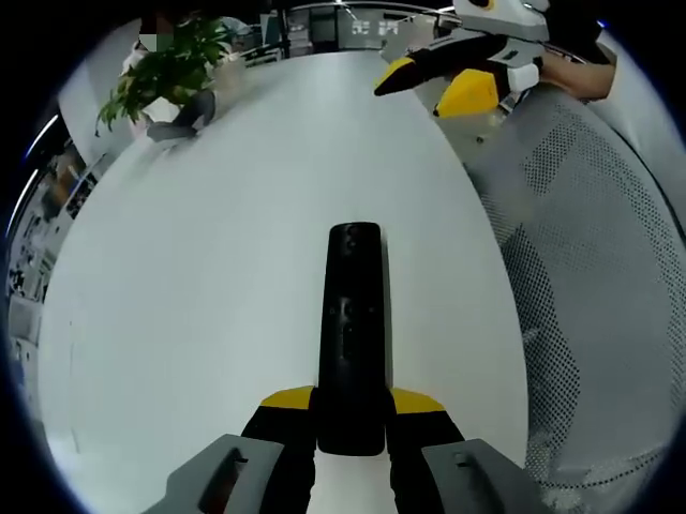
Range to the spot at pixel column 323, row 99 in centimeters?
about 32.5 cm
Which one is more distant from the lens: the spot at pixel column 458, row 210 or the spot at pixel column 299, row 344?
the spot at pixel column 458, row 210
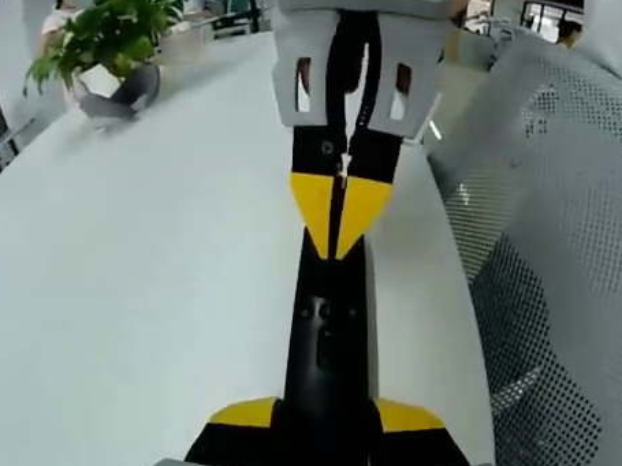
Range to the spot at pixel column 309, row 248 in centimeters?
about 16.7 cm
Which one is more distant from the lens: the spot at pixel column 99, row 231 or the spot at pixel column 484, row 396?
the spot at pixel column 99, row 231
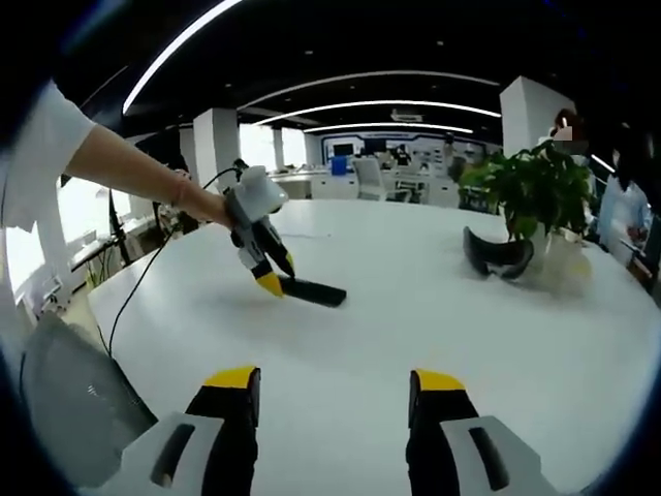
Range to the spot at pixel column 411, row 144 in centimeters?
about 482.1 cm
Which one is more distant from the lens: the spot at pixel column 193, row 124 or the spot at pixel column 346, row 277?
the spot at pixel column 193, row 124
